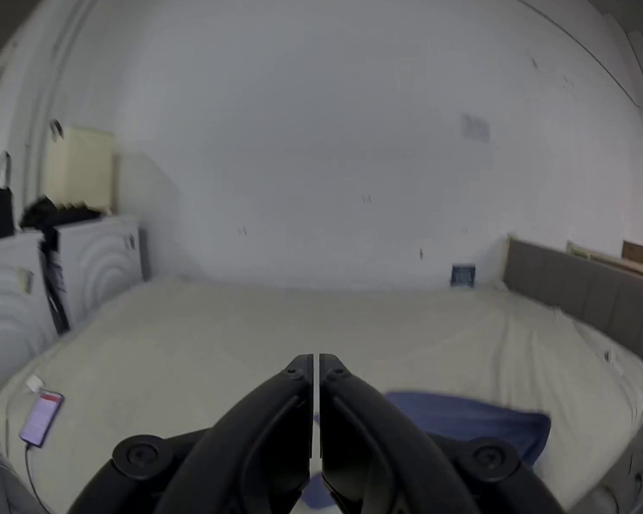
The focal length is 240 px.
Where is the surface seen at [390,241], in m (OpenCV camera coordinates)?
(0.366, -0.080, 1.266)

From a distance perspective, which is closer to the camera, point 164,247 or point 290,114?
point 290,114

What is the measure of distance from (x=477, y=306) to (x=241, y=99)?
1.572m

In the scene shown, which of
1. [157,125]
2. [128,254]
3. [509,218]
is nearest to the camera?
[128,254]

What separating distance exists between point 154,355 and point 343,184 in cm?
108.6

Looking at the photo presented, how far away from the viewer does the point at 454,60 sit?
40.41 inches

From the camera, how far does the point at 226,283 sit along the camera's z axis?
3.650ft

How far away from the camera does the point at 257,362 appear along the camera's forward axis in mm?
575

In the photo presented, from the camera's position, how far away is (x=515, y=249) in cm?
115.9

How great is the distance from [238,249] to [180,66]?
123.2 centimetres

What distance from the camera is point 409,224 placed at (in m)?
1.246

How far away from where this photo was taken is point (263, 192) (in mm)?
1209

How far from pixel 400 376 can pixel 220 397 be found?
1.371ft

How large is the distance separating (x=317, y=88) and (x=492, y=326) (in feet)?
4.487

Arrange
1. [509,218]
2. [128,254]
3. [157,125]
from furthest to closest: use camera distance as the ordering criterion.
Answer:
[509,218], [157,125], [128,254]

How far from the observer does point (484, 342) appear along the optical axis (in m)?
0.652

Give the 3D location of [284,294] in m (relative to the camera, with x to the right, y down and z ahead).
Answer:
(-0.163, 0.163, 1.049)

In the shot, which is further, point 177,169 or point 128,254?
point 177,169

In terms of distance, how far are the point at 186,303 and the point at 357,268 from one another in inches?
33.65

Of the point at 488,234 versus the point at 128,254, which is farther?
the point at 488,234

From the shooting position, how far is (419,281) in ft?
4.315

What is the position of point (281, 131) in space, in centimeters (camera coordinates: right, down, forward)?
(-20.8, -64.8, 114.2)

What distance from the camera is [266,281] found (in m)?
1.309
